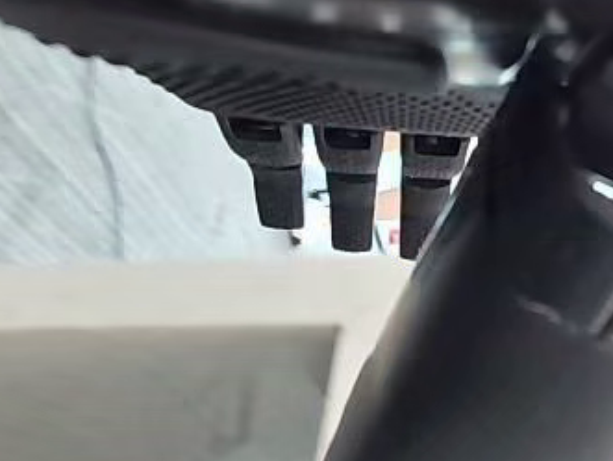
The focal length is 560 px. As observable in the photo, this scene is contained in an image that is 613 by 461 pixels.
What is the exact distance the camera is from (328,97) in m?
0.085

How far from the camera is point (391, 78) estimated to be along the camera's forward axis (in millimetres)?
67

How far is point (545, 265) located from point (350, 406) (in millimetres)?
36

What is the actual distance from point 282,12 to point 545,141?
29mm

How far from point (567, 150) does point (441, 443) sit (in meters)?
0.035

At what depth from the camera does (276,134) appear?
0.436ft

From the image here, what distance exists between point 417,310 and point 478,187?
0.60 inches

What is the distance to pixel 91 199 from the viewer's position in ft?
3.957

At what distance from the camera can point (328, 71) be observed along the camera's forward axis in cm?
6.8

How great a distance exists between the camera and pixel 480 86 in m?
0.070

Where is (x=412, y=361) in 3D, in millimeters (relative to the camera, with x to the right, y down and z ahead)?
(12, 15, 62)

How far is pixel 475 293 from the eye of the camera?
0.182 feet

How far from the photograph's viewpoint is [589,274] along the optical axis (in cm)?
4.8

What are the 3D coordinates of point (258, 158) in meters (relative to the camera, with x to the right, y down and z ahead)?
(-0.011, -0.017, 0.145)

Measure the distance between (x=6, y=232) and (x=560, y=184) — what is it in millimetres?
1088

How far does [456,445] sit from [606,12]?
47mm

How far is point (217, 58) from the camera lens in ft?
0.227

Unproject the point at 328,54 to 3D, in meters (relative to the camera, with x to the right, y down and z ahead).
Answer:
(0.003, -0.019, 0.065)
